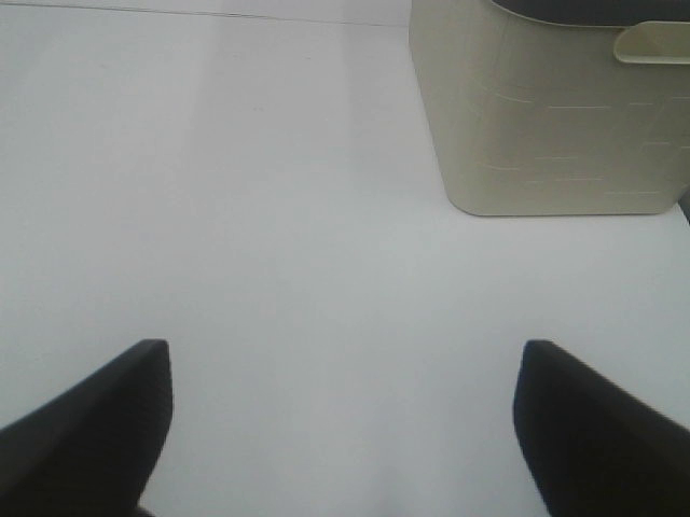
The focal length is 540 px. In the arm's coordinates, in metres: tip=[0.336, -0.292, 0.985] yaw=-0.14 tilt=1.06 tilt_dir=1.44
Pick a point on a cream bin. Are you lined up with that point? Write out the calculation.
Cream bin: pixel (550, 119)
Where the gripper would land if it went straight down: below the image
Offset right in the image ≈ 0.155 m
Offset up in the image ≈ 0.269 m
Image right, in the arm's axes = (cos(yaw), sin(yaw)) = (cos(-0.14), sin(-0.14)) = (0.990, -0.140)
Image up, in the arm's axes = (-sin(yaw), cos(yaw)) = (0.140, 0.990)
Move = offset right · image right + offset up · image up = 0.155 · (0.990, -0.140) + 0.269 · (0.140, 0.990) = (0.191, 0.245) m
Target = tip + move = (0.336, -0.292) + (0.191, 0.245) = (0.527, -0.047) m
Length of the move = √(0.191² + 0.245²) = 0.311 m
Lined up (within 0.02 m)? 0.311 ≥ 0.02, so no
